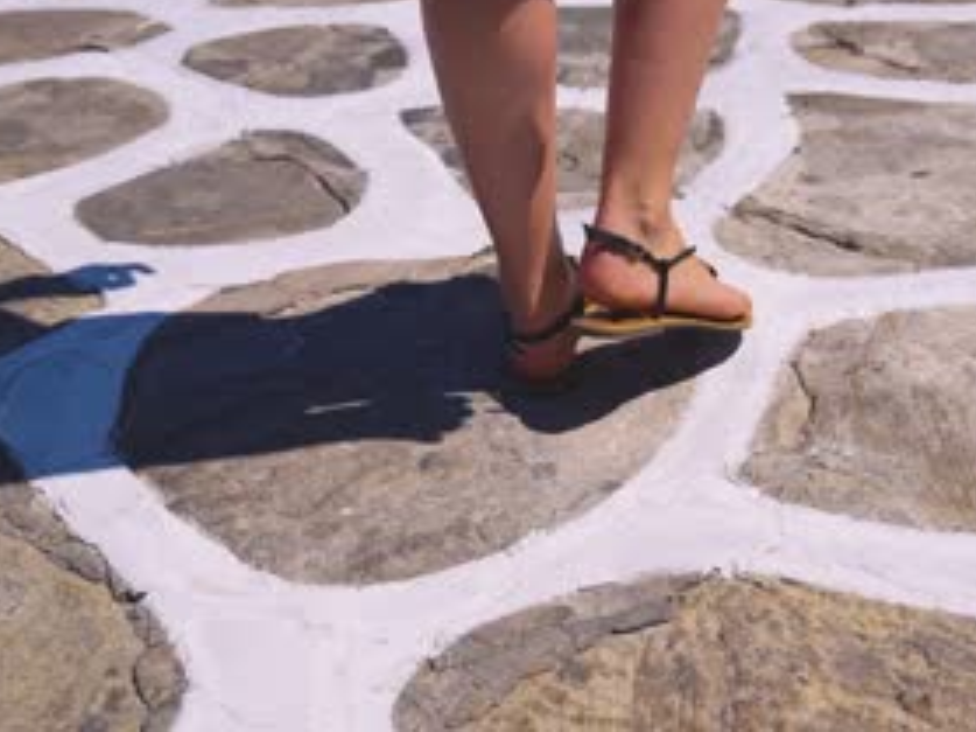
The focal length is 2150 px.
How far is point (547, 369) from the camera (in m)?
2.165
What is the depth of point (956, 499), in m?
2.019
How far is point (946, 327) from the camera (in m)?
2.294
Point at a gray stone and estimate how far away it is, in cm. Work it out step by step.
Pixel: (383, 422)
Opposite edges: (124, 422), (676, 422)
Span in the image = 676 − 124 = 552 px
Actual span ≈ 55.0 cm
Depth = focal length × actual span ÷ span in the image = 2150 × 55.0 ÷ 552 = 214.2 cm
